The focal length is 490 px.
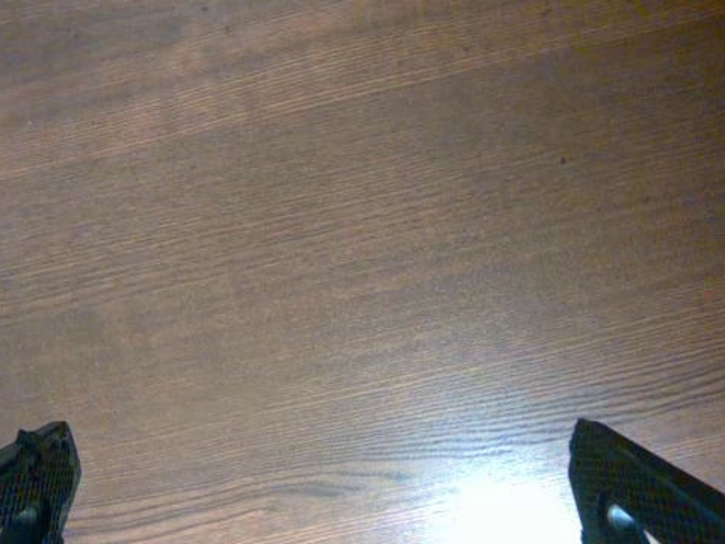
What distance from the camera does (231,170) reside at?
1.129 feet

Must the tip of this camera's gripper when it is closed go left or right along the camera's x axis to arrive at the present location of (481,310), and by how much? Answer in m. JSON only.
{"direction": "right", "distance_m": 0.093}

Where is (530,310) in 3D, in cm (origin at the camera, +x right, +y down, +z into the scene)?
(11.9, 2.7, 36.3)

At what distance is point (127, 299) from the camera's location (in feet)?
1.089

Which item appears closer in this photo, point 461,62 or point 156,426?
point 156,426

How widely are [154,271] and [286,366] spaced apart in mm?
115

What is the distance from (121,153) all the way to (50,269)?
0.097 metres

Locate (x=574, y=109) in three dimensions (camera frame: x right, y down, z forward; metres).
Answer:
(0.154, -0.119, 0.374)

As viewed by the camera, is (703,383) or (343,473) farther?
(703,383)

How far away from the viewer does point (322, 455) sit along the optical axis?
1.122 feet

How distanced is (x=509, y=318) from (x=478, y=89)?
16.7 centimetres

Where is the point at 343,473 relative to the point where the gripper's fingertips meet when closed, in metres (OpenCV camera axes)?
(-0.004, 0.107, 0.249)

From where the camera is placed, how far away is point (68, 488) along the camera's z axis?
9.0 cm

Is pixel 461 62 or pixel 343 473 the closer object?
pixel 343 473

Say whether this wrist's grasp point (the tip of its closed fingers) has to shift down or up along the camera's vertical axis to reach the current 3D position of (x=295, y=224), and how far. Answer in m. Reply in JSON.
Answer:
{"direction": "up", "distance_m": 0.068}

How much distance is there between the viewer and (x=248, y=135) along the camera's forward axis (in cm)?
34.7

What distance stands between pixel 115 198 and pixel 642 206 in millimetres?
381

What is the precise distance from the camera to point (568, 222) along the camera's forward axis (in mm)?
369

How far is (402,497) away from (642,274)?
235 millimetres

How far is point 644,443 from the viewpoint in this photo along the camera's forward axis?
1.204ft

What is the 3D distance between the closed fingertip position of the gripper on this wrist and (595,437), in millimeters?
51

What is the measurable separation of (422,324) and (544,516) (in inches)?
6.27

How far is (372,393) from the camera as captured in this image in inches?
13.69

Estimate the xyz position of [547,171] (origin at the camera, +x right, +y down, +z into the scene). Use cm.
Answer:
(13.3, -7.3, 36.9)

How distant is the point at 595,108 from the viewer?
375 millimetres
